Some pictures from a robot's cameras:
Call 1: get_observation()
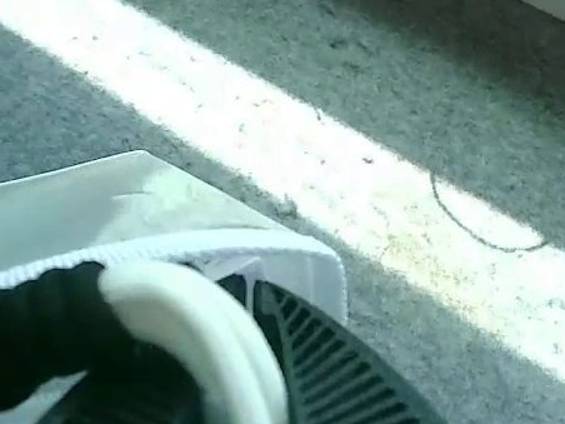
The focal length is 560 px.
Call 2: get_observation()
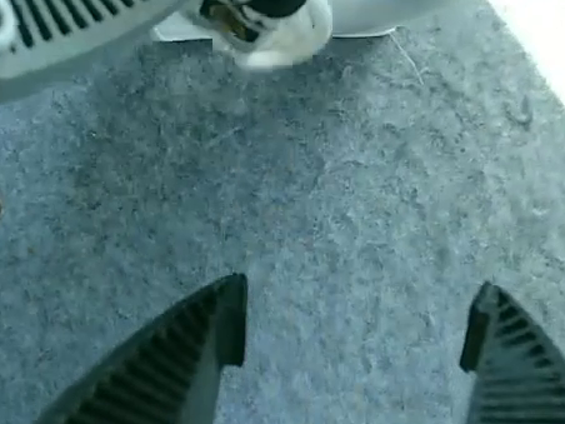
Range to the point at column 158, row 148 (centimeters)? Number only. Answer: 26.6
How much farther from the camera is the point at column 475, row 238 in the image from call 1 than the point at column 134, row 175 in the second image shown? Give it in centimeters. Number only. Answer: 6.9
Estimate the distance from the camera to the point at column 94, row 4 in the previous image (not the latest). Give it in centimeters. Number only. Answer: 36.8
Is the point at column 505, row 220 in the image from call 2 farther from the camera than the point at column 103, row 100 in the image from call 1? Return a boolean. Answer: False
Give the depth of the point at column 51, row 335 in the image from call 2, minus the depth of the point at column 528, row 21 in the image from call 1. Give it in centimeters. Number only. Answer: -17.7
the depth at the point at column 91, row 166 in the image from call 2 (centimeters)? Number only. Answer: 26.2
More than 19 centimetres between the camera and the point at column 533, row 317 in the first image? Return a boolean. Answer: True
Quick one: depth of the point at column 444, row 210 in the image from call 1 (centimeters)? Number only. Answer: 33.8
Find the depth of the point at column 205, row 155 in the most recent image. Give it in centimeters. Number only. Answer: 26.8
